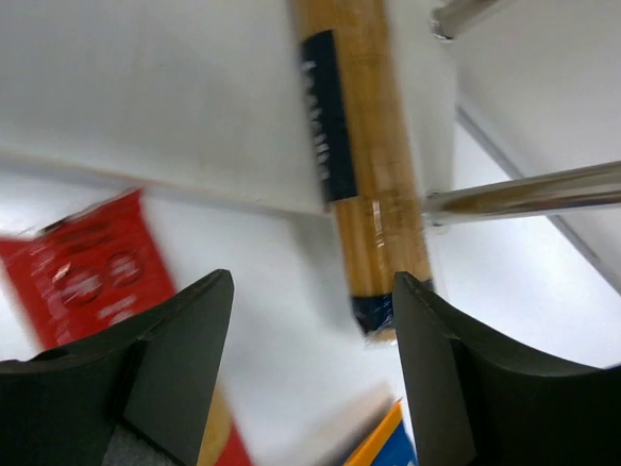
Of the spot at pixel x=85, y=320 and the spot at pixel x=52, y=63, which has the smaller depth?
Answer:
the spot at pixel x=52, y=63
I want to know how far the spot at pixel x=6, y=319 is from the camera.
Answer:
9.8 inches
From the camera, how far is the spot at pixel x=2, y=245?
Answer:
8.9 inches
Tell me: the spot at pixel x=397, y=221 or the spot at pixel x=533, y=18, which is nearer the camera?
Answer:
the spot at pixel x=397, y=221
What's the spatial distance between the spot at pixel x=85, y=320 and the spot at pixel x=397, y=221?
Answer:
7.5 inches
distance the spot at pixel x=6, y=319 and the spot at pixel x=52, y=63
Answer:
5.8 inches
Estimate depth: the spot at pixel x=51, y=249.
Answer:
9.2 inches
